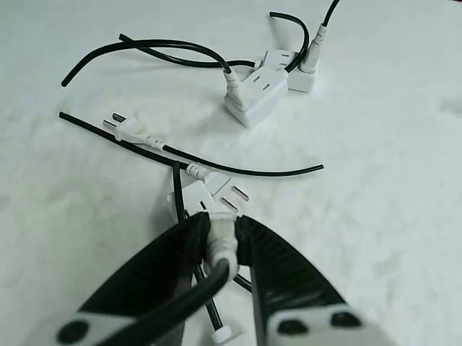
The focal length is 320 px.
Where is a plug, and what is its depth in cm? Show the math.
Pixel: (253, 97)
Endpoints: (256, 70), (256, 123)
Size in pixels = 123 − 70 = 53 px
Physical size ≈ 4.4 cm
Depth = focal length × physical size ÷ size in pixels = 320 × 4.4 ÷ 53 = 26.6 cm
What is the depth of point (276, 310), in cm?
8.1
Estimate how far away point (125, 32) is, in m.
0.329
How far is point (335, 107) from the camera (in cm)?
28.3
